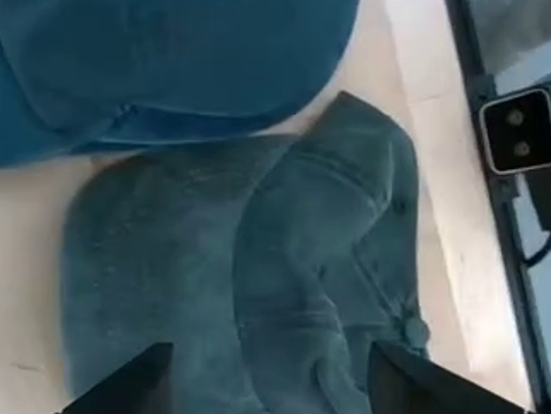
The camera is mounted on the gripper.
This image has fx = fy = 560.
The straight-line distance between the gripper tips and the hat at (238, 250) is 4.5 in.
